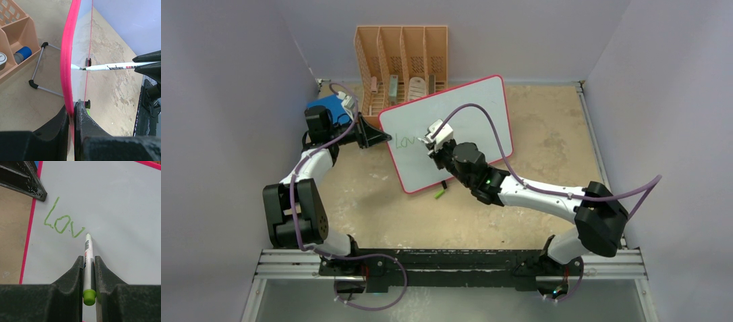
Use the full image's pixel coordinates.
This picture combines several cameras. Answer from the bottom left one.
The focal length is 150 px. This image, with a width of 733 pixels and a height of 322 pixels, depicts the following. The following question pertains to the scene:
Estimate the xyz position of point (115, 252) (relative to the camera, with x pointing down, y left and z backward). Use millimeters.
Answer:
(16, -54, -224)

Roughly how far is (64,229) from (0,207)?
0.316 m

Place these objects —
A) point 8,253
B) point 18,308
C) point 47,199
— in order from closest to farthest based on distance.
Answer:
1. point 18,308
2. point 47,199
3. point 8,253

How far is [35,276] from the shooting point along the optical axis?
0.272m

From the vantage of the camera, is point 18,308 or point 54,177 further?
point 54,177

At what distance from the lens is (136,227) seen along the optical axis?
0.204 metres

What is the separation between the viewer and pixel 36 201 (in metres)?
0.226

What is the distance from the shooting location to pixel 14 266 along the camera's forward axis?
1.191 feet

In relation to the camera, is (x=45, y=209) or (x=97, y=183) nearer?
(x=97, y=183)

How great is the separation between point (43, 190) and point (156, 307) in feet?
0.701

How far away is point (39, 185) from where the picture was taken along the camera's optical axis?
0.210 m

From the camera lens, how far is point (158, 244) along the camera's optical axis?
0.205 m

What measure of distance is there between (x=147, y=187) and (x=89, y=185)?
0.255ft

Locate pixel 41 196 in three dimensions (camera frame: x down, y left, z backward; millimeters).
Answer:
(-65, 56, -215)

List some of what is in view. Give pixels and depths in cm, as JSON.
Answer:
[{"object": "green marker", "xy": [88, 245], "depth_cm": 18.3}]

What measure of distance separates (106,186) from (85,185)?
2.9 cm

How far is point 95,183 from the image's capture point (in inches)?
7.86

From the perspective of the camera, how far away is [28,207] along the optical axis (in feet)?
1.510
